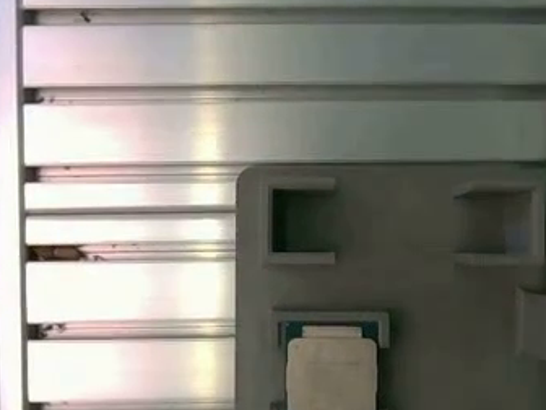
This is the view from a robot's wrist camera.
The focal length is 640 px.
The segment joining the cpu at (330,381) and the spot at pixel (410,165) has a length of 4.5 inches.
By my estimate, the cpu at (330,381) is 11.8 inches from the camera.
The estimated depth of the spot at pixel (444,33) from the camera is 12.9 inches.
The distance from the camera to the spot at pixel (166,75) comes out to 13.1 inches.
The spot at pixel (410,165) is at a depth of 12.8 inches.
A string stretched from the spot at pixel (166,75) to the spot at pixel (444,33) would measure 5.6 inches.
